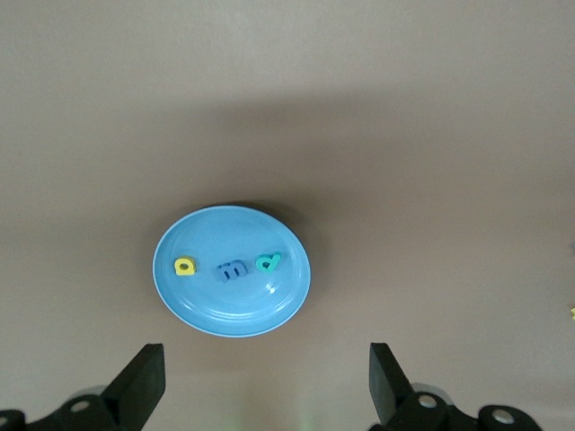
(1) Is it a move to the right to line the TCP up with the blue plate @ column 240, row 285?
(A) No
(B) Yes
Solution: (A) No
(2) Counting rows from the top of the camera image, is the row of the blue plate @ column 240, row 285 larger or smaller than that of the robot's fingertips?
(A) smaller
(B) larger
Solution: (A) smaller
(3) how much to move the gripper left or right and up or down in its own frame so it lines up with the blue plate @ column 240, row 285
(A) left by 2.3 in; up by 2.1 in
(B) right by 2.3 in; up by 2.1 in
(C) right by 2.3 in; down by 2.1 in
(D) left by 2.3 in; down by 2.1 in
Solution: (D) left by 2.3 in; down by 2.1 in
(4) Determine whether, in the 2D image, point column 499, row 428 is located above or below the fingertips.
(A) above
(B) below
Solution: (B) below
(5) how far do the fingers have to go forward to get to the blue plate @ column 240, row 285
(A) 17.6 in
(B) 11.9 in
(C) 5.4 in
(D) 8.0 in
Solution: (B) 11.9 in
